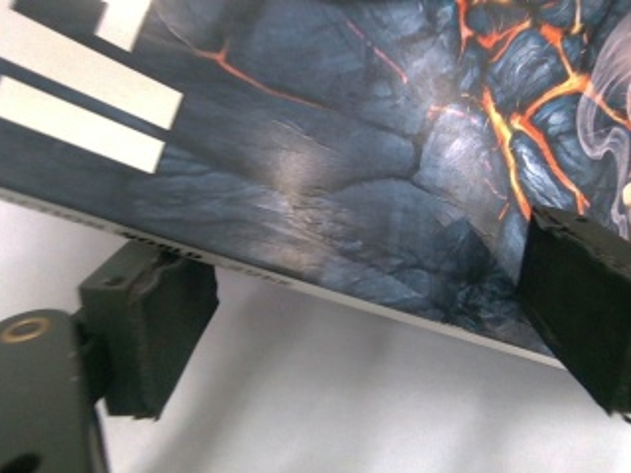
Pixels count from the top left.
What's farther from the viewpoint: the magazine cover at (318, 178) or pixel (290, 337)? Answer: Looks like pixel (290, 337).
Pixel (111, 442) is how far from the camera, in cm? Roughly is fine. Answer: The depth is 11 cm.
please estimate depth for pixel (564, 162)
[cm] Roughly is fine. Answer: Roughly 10 cm.
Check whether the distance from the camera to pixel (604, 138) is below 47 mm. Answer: No.
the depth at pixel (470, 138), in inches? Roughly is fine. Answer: 4 in, roughly.
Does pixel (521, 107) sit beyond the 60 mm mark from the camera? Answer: Yes.
